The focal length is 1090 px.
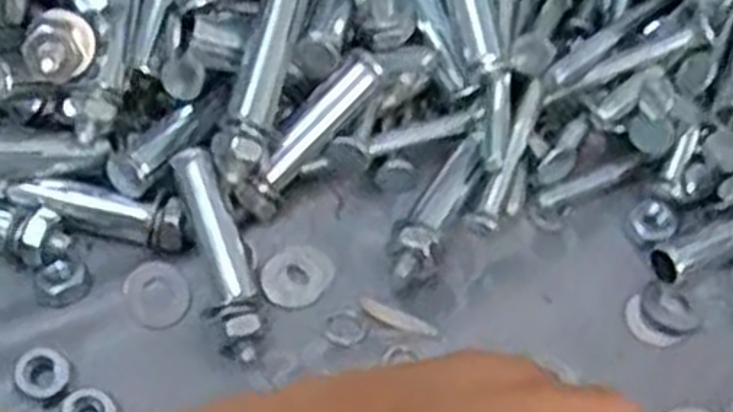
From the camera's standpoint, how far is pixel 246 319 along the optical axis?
0.261 metres

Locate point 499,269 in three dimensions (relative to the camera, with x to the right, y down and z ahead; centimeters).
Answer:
(3.5, 1.7, 29.5)

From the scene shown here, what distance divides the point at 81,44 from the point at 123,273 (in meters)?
0.058

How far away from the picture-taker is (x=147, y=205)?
28.0 centimetres

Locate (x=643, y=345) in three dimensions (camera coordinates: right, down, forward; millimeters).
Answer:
(71, 36, 289)

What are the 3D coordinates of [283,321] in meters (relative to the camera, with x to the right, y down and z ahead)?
(-0.021, 0.029, 0.275)

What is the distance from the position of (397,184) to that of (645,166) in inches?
2.71

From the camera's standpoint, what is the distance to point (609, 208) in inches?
12.24

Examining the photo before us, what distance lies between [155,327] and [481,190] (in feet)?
0.310

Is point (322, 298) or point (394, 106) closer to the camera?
point (322, 298)

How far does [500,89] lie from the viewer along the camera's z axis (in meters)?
0.302

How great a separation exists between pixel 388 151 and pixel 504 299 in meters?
0.051

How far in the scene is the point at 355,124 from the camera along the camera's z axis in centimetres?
29.1

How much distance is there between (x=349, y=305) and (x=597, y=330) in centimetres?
6.4

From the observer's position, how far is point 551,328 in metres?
0.284

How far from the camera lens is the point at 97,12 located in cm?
26.4

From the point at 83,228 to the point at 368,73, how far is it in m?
0.084

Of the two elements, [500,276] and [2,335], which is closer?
[2,335]

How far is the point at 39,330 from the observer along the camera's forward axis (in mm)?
261

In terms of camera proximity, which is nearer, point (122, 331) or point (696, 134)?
point (122, 331)

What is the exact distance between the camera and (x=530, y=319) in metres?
0.284
